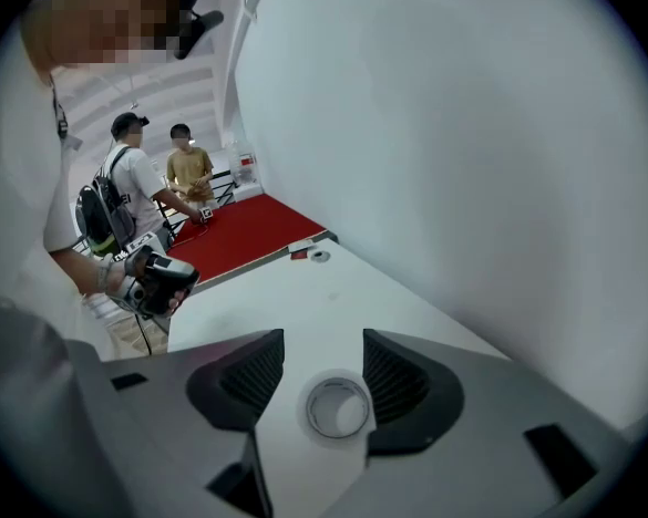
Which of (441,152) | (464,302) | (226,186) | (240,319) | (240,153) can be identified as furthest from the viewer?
(226,186)

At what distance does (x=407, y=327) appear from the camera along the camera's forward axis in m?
0.308

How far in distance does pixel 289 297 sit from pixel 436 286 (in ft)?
1.149

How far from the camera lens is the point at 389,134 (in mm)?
286

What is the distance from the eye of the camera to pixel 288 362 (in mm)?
280

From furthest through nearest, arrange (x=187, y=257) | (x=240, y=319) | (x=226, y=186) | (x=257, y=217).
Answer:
1. (x=226, y=186)
2. (x=257, y=217)
3. (x=187, y=257)
4. (x=240, y=319)

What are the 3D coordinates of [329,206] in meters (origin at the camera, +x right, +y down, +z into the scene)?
(0.022, -0.201, 0.618)

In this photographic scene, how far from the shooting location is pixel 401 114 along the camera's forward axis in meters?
0.242

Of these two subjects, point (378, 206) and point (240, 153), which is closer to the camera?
point (378, 206)

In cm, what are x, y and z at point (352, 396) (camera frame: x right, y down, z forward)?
(4.7, 21.8, 22.3)

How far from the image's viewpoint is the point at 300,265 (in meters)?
0.523

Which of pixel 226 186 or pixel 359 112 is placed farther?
pixel 226 186

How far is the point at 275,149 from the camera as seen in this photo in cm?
88.8

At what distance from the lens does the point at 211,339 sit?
32.0 cm

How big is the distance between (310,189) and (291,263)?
364 millimetres

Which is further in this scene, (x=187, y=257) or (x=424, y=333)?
(x=187, y=257)

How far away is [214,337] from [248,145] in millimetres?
1804

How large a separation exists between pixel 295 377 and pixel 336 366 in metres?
0.074

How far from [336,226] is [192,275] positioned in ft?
1.651

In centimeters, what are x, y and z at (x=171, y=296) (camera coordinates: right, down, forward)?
(-25.7, 6.6, 21.9)

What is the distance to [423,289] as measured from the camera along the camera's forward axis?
0.371 metres

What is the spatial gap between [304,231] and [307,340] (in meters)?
0.495

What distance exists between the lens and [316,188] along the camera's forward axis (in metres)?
0.651
